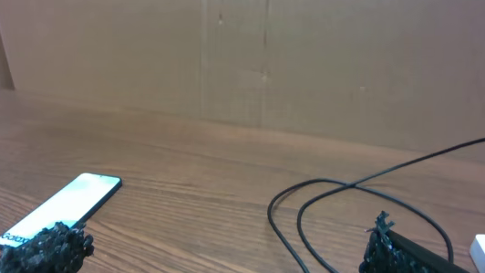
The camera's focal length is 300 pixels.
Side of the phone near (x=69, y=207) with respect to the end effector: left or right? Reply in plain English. With respect to the fingers, the phone near (x=69, y=207) is located on the left.
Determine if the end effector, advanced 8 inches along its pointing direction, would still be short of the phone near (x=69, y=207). Yes
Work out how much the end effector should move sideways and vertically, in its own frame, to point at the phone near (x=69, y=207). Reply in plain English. To center the phone near (x=69, y=207) on the tool axis, the gripper moves 8.4 inches to the left and 7.3 inches down.
